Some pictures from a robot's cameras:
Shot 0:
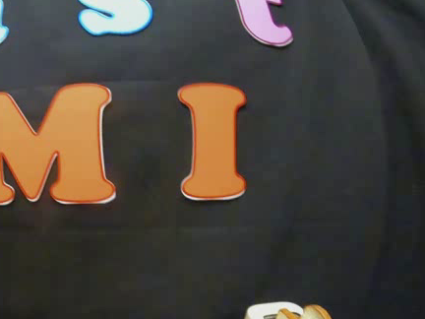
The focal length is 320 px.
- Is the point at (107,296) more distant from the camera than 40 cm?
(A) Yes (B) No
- (A) Yes
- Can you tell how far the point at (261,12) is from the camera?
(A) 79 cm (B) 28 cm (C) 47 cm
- (A) 79 cm
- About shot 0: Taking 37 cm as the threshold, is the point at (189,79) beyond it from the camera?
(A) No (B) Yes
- (B) Yes
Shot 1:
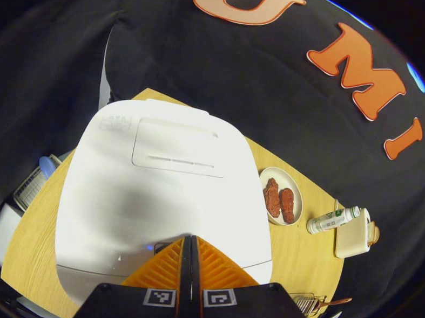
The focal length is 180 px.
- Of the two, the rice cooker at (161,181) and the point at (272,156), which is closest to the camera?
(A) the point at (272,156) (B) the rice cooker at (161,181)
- (B) the rice cooker at (161,181)
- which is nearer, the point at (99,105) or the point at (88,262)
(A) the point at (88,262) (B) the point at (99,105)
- (A) the point at (88,262)
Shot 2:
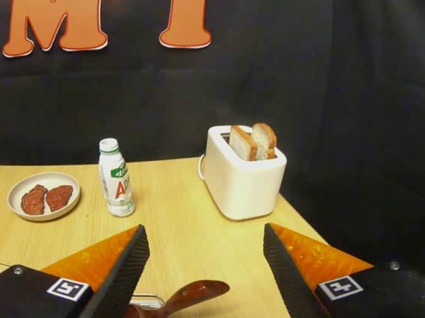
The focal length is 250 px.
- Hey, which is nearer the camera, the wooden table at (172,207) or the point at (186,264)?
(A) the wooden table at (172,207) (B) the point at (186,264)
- (B) the point at (186,264)
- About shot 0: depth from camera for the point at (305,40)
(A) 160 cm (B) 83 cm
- (B) 83 cm
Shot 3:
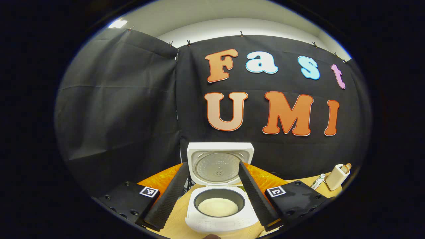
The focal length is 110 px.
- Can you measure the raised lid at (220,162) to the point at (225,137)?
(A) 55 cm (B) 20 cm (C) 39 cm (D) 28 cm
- (C) 39 cm
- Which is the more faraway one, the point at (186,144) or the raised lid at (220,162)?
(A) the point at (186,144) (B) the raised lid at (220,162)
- (A) the point at (186,144)
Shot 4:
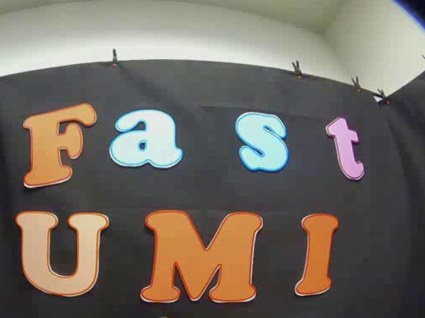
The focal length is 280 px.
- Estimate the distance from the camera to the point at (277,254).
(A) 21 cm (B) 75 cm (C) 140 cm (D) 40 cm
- (B) 75 cm
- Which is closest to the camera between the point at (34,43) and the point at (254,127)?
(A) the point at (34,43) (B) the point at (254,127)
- (B) the point at (254,127)
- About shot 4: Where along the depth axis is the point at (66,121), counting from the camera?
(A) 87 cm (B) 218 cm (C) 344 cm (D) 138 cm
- (A) 87 cm
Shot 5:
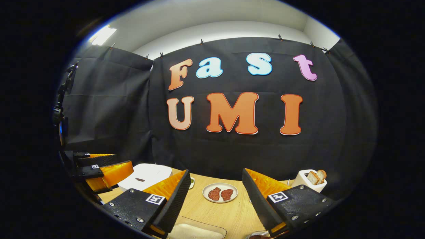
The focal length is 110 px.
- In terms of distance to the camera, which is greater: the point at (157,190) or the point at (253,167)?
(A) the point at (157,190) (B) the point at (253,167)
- (B) the point at (253,167)
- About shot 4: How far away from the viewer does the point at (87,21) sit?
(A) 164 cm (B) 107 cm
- (A) 164 cm
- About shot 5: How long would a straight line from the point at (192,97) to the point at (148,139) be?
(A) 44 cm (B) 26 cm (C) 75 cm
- (C) 75 cm
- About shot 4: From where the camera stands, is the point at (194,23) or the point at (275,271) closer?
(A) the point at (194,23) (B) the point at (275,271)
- (B) the point at (275,271)
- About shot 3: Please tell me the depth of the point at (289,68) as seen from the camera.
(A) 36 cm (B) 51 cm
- (B) 51 cm
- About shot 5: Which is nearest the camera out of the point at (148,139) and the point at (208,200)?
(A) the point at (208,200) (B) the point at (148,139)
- (A) the point at (208,200)
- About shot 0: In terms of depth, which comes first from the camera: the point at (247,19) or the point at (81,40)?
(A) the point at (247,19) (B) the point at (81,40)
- (B) the point at (81,40)
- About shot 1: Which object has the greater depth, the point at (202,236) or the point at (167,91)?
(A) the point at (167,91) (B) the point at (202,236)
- (A) the point at (167,91)
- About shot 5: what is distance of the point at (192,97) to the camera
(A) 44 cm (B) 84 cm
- (B) 84 cm
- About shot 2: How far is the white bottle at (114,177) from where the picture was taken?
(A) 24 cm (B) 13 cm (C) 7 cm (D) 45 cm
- (D) 45 cm
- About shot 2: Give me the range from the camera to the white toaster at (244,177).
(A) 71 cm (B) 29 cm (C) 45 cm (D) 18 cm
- (C) 45 cm
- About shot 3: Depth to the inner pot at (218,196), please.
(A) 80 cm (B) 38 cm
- (B) 38 cm
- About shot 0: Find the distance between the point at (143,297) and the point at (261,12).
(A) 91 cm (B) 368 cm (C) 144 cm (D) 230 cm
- (A) 91 cm
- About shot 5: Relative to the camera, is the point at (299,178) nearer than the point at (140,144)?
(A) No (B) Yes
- (B) Yes
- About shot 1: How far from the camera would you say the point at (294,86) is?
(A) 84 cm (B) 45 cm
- (B) 45 cm
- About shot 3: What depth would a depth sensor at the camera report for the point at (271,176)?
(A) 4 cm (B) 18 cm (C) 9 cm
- (C) 9 cm
